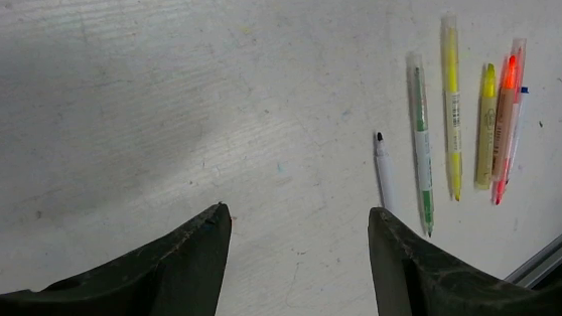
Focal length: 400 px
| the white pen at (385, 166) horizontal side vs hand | right |
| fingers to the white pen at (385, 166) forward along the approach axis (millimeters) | 96 |
